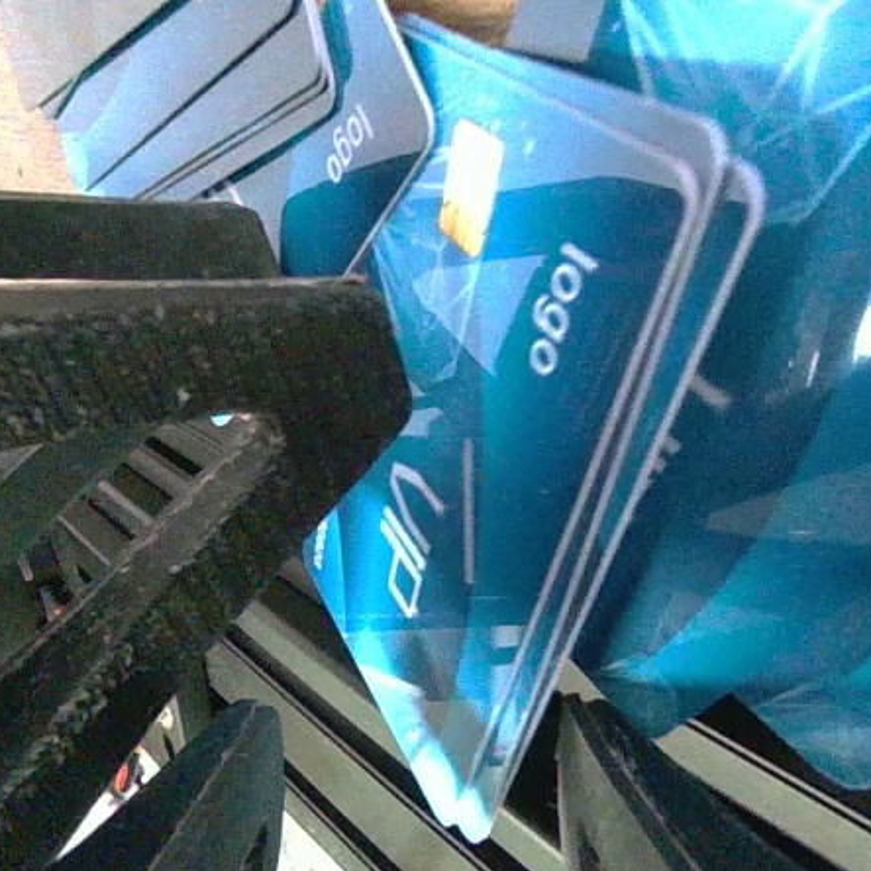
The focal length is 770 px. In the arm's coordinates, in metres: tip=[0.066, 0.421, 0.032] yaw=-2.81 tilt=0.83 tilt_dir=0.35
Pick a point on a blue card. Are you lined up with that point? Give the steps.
Blue card: pixel (526, 259)
Where the gripper would land, going straight down: (464, 717)
Offset right in the picture ≈ 0.004 m
Offset up in the picture ≈ 0.059 m
Picture right, in the arm's axes = (cos(yaw), sin(yaw)) = (cos(-2.81), sin(-2.81)) = (-0.946, -0.326)
Picture up, in the arm's axes = (-sin(yaw), cos(yaw)) = (0.326, -0.946)
Move = offset right × picture right + offset up × picture up = 0.004 × (-0.946, -0.326) + 0.059 × (0.326, -0.946) = (0.015, -0.057) m
Target = tip + move = (0.066, 0.421) + (0.015, -0.057) = (0.081, 0.364) m
Length of the move = √(0.015² + (-0.057)²) = 0.059 m
Lined up (within 0.02 m)? 0.059 ≥ 0.02, so no
